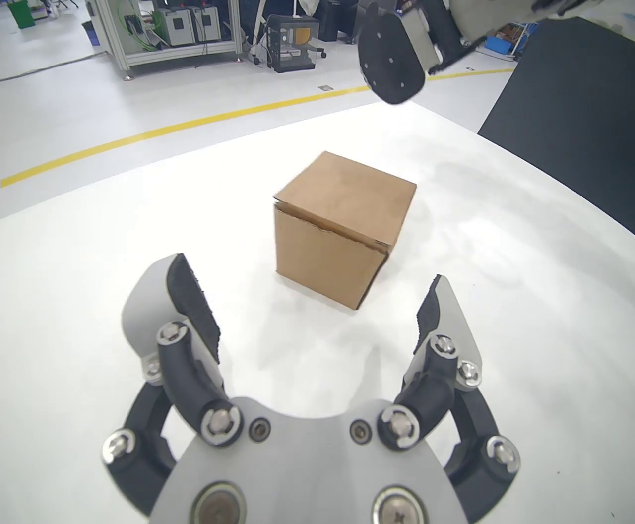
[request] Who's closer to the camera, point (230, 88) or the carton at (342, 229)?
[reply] The carton at (342, 229)
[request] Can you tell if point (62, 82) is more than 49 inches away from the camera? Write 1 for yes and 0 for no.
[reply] 1
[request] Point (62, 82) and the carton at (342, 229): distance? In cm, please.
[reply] ~344.4 centimetres
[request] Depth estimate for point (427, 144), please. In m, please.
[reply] ~0.390 metres
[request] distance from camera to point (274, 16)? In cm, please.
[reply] ~204.3 centimetres
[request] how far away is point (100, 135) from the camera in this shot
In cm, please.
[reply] ~147.6 centimetres
